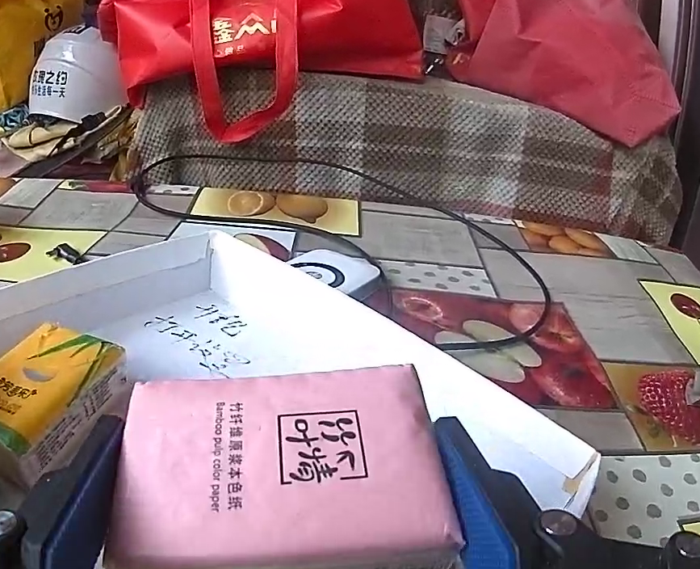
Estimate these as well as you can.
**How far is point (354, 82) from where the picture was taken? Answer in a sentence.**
The range from the camera to point (354, 82) is 0.551 m.

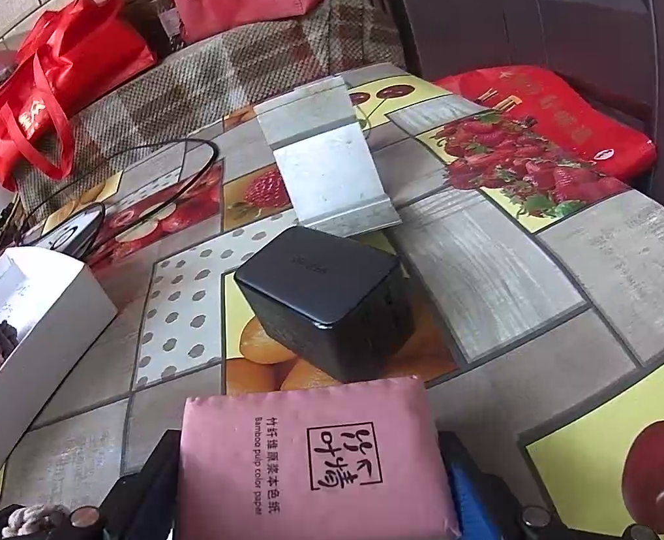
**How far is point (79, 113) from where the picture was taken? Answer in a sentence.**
The range from the camera to point (79, 113) is 0.554 m.

